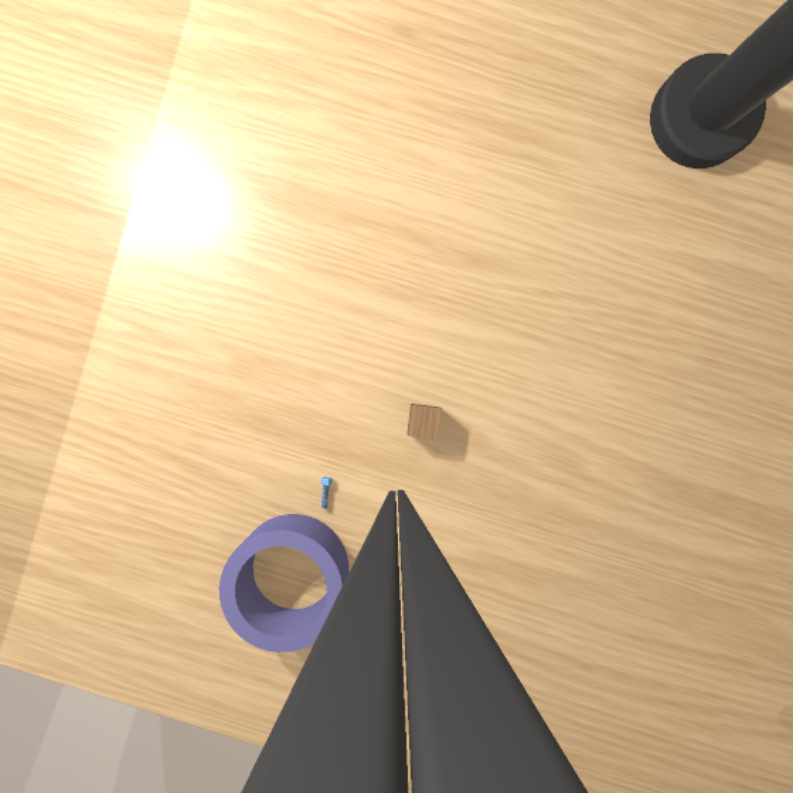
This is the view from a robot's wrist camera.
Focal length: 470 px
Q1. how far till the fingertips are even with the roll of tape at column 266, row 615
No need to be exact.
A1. Looking down the gripper's axis, the fingertips are behind the roll of tape at column 266, row 615 by 165mm.

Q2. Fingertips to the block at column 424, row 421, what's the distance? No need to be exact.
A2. From the fingertips, the distance to the block at column 424, row 421 comes to 217mm.

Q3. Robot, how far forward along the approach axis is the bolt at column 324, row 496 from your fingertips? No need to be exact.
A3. Measured along the approach axis, the fingertips are short of the bolt at column 324, row 496 by 209mm.

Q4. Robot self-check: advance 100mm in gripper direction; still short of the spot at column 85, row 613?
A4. Yes.

